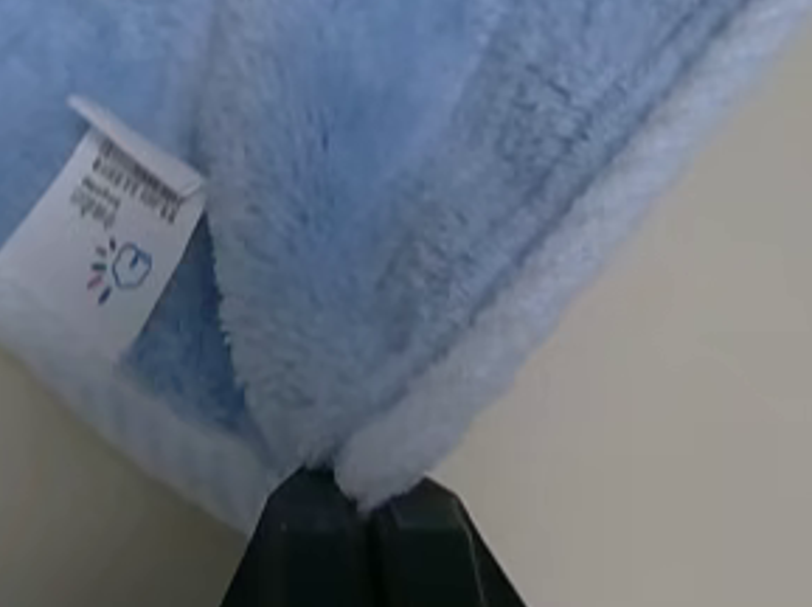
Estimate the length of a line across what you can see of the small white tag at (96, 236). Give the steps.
Physical size ≈ 2.4 cm
Opposite edges: (58, 314), (145, 140)
Size in the image = √((145 − 58)² + (314 − 140)²) = 195 px
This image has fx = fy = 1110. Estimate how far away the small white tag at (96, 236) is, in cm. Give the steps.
Depth = focal length × physical size / size in the image = 1110 × 2.4 / 195 = 13.7 cm
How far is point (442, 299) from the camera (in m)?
0.122
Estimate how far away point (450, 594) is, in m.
0.088
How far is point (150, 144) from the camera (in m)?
0.139
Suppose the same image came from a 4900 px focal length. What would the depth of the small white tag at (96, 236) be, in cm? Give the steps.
Depth = focal length × physical size / size in the image = 4900 × 2.4 / 195 = 60.3 cm
